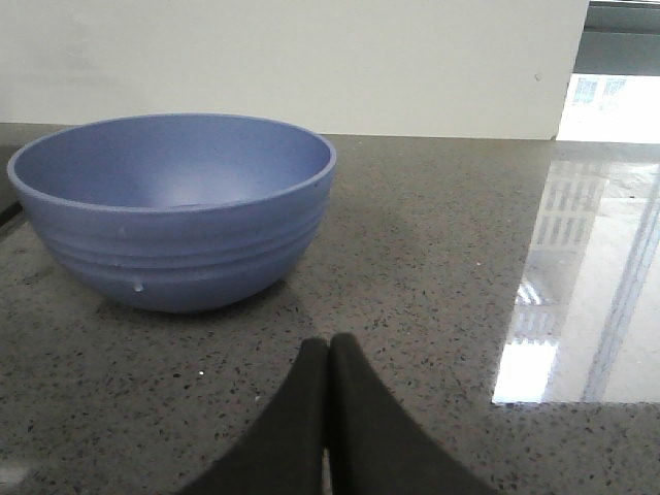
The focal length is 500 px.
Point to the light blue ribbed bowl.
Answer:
[170, 206]

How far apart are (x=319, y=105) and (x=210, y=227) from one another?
1.263ft

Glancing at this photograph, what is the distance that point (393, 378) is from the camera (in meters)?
0.22

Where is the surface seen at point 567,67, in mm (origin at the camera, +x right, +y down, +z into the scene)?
(249, -180, 542)

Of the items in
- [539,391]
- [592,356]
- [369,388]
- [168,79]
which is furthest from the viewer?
[168,79]

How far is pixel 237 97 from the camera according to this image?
53.9 cm

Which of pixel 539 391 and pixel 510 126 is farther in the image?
pixel 510 126

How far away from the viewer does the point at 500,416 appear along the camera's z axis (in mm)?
200

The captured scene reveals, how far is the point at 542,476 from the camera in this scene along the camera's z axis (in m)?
0.18

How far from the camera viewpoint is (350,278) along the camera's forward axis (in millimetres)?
287

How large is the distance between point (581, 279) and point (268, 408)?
0.867 feet

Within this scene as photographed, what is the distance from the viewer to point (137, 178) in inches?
12.15

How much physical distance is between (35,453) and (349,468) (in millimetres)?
152

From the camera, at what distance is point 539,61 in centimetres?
54.0

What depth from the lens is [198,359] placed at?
0.22 meters

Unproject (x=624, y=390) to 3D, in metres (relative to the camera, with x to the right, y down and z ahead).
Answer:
(0.123, 0.065, 0.216)

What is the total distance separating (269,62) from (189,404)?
41.0 centimetres

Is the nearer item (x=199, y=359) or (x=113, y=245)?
(x=113, y=245)
